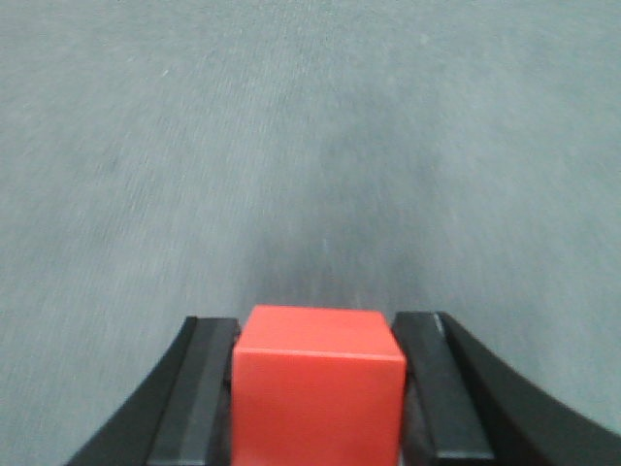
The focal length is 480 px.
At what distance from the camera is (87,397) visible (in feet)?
0.698

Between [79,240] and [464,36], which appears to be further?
[464,36]

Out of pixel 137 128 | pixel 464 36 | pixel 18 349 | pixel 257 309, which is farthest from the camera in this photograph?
pixel 464 36

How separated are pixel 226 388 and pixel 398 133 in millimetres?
195

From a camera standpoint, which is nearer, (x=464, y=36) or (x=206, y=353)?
(x=206, y=353)

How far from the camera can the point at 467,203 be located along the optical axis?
24.8cm

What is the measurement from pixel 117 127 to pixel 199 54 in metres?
0.060

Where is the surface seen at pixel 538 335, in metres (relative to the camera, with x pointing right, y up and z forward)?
(0.107, -0.057, 0.228)

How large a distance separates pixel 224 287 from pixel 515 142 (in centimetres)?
17.1

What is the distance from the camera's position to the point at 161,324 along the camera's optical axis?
22.3 centimetres

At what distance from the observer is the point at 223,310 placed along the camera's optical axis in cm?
22.6

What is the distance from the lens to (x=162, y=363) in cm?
9.4

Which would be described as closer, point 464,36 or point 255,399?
point 255,399

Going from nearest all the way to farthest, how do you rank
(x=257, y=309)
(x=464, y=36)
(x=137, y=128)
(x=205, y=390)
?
(x=205, y=390) < (x=257, y=309) < (x=137, y=128) < (x=464, y=36)

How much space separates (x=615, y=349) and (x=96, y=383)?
0.785 feet

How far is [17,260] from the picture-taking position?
228mm

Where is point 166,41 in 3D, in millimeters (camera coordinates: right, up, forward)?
(-80, 96, 267)

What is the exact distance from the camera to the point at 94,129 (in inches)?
9.80

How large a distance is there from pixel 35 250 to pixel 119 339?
0.197ft

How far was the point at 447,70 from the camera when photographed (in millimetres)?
270

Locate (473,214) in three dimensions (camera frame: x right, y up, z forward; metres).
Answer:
(0.083, 0.001, 0.246)

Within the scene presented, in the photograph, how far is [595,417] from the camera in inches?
8.61

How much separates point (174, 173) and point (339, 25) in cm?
12.6
